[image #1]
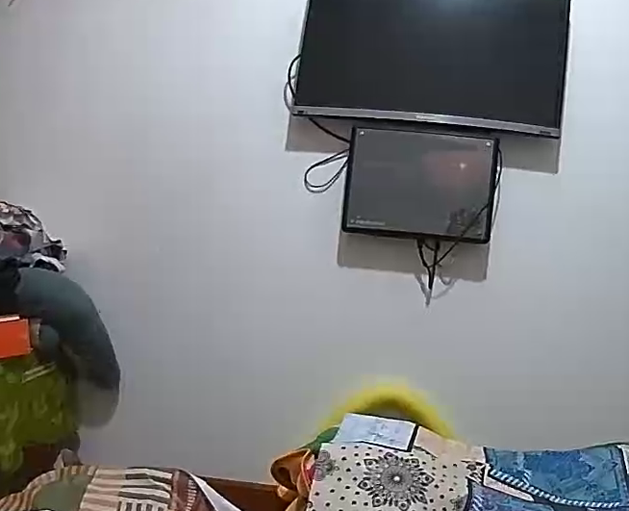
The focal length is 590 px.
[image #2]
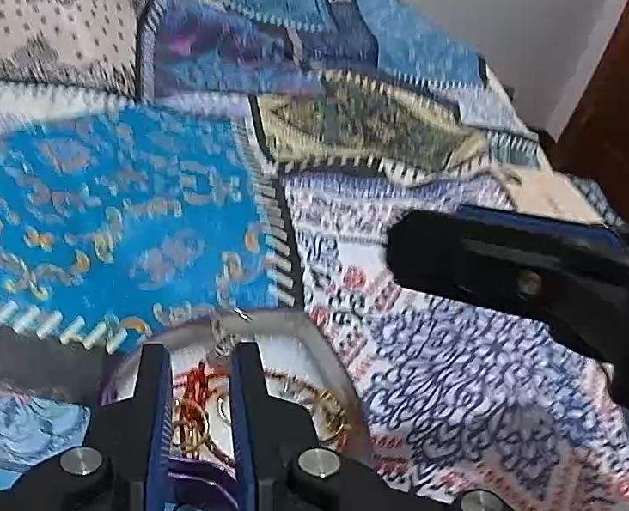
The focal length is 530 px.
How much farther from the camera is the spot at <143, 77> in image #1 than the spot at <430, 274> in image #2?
1.7 m
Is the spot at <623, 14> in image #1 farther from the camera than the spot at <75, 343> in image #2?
Yes
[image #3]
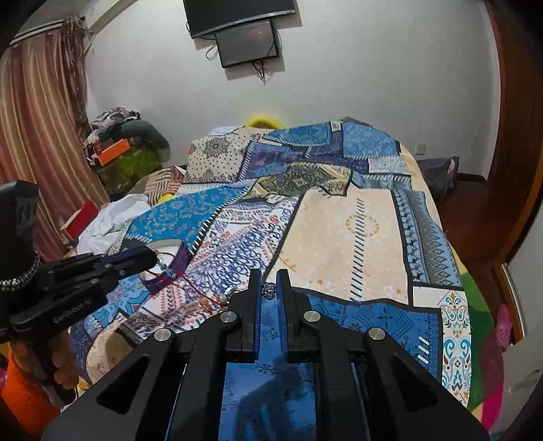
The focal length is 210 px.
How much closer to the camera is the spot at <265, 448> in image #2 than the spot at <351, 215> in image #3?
0.2 m
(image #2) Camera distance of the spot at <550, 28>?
~1.8 m
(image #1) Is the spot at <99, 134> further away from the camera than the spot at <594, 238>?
Yes
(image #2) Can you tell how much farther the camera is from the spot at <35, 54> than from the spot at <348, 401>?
~0.2 m
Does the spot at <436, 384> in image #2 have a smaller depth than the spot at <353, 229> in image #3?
Yes
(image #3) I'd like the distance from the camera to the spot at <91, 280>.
~0.1 m
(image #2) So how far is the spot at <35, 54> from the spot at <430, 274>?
~0.5 m
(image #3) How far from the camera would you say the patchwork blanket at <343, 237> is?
~0.3 m
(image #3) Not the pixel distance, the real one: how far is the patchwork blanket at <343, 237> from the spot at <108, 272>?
~0.3 m
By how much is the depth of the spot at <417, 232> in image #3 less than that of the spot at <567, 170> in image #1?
1.3 m
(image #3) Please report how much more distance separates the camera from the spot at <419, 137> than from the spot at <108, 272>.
~1.0 m
